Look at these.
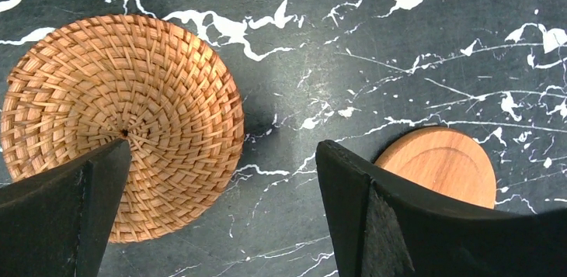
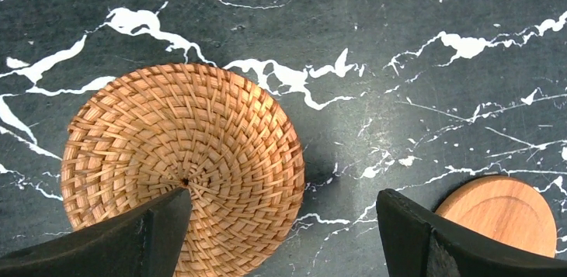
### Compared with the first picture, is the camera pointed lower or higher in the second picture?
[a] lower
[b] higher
b

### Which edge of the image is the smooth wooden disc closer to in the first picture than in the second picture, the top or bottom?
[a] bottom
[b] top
b

